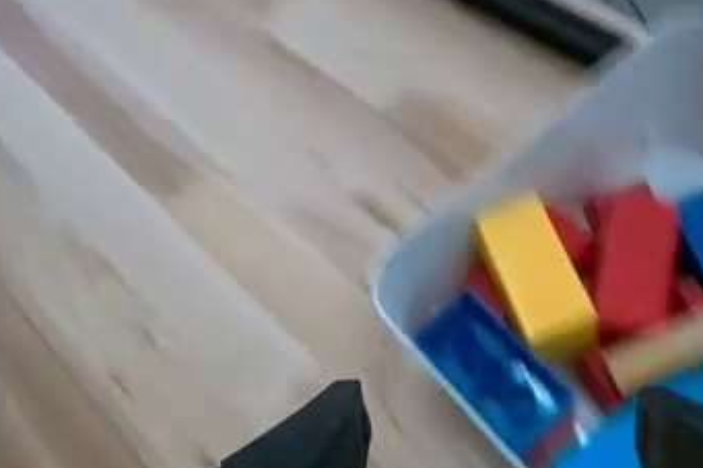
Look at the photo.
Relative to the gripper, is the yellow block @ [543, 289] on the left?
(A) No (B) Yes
(A) No
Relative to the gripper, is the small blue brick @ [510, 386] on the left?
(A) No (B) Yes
(A) No
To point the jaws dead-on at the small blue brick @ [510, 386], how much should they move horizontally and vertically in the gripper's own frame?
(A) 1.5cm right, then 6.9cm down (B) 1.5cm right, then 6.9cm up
(A) 1.5cm right, then 6.9cm down
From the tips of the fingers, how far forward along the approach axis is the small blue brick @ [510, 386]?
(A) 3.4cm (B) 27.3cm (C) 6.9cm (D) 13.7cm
(D) 13.7cm
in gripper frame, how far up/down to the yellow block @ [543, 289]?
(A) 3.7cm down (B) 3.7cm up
(A) 3.7cm down
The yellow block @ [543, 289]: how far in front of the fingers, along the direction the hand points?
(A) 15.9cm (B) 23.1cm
(A) 15.9cm
